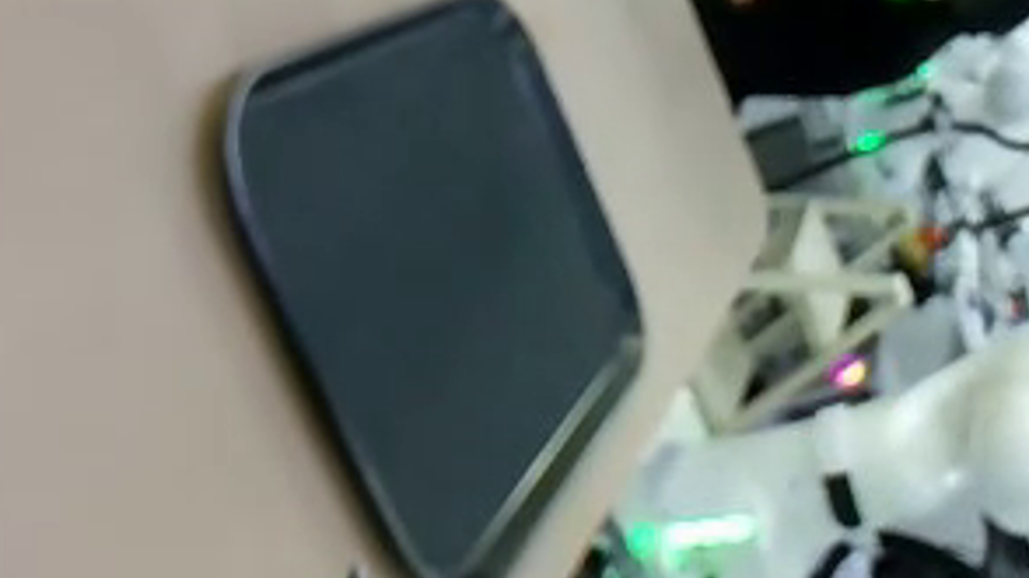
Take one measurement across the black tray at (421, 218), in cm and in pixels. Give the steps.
Physical size ~ 26.1 cm
Edges: (343, 40), (545, 506)
Size in the image = sqrt((545 - 343)**2 + (506 - 40)**2) = 508 px
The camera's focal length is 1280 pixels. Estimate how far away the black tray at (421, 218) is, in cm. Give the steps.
Distance from the camera = focal length * physical size / size in the image = 1280 * 26.1 / 508 = 65.8 cm
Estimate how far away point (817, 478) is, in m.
1.056
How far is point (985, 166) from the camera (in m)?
2.965
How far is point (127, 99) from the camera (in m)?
0.477
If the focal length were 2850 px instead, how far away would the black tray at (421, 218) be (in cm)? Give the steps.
Distance from the camera = focal length * physical size / size in the image = 2850 * 26.1 / 508 = 146.4 cm
